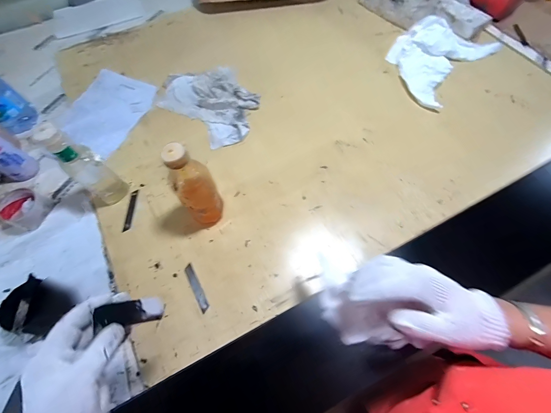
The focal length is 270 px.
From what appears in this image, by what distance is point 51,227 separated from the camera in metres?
0.585

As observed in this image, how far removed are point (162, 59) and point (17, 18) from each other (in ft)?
1.889

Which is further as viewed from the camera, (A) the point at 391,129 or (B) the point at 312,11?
(B) the point at 312,11

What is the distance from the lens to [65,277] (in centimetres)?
54.6

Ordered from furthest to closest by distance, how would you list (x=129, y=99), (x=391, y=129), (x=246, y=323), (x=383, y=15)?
1. (x=383, y=15)
2. (x=129, y=99)
3. (x=391, y=129)
4. (x=246, y=323)

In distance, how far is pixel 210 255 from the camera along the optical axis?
544mm

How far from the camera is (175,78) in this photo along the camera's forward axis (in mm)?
743

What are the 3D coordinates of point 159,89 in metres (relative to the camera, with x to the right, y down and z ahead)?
(-0.321, -0.324, 0.755)

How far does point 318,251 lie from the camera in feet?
1.792

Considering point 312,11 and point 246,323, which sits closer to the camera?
point 246,323

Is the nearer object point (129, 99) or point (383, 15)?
point (129, 99)

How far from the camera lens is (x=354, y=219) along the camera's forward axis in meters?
0.568

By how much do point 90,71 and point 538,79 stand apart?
123.3cm

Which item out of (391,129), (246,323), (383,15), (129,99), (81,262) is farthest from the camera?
(383,15)

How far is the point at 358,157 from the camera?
639 millimetres

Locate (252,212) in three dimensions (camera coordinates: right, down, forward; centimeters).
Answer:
(-4.8, 1.3, 58.2)

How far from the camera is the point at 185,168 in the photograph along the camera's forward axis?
1.413ft

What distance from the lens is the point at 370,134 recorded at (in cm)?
66.5

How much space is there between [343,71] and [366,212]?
467 millimetres

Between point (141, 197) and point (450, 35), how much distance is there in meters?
0.914

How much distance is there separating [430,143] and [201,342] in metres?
0.667

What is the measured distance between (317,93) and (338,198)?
0.334 m

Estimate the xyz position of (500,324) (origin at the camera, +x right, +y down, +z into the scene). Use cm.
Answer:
(22.2, 11.6, 26.8)
